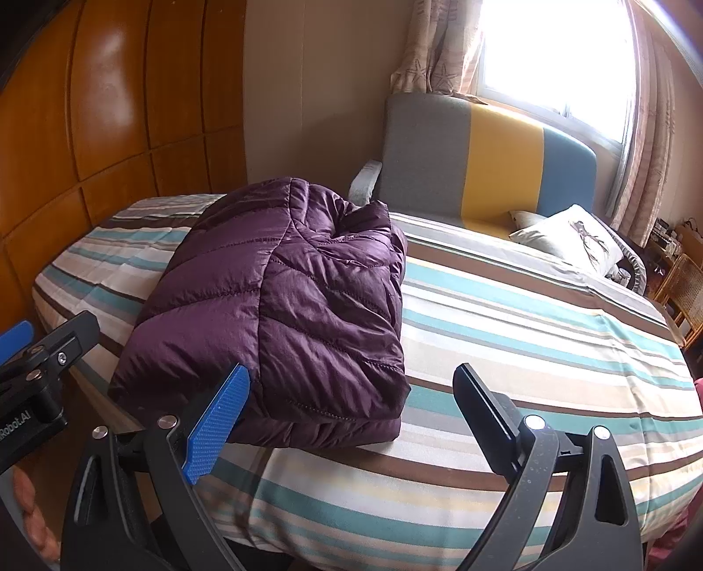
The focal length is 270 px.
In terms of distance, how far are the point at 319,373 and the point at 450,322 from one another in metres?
0.21

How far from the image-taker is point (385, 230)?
25.5cm

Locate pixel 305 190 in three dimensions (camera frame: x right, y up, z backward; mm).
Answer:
(-50, 110, -276)

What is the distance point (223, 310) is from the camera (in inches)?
5.91

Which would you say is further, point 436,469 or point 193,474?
point 436,469

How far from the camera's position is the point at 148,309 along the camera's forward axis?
0.518 feet

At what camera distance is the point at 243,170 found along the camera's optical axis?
155.4 centimetres

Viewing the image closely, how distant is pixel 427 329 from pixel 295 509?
0.731 ft

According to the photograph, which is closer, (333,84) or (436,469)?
(436,469)

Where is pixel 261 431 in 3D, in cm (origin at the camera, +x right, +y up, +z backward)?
(-5.5, -8.5, -14.4)

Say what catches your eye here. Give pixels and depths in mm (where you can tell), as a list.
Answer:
- wicker chair [685, 289]
- bright curtained window [553, 52]
- white pillow [571, 239]: 665 mm

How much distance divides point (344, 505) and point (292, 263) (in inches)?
6.93

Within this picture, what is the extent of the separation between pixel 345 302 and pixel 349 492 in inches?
5.29

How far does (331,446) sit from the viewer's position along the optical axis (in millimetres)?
173

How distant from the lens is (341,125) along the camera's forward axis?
4.282 ft

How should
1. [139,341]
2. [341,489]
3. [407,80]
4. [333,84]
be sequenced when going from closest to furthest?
1. [139,341]
2. [341,489]
3. [407,80]
4. [333,84]

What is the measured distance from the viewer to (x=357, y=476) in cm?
16.2

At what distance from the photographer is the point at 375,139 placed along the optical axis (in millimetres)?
1309
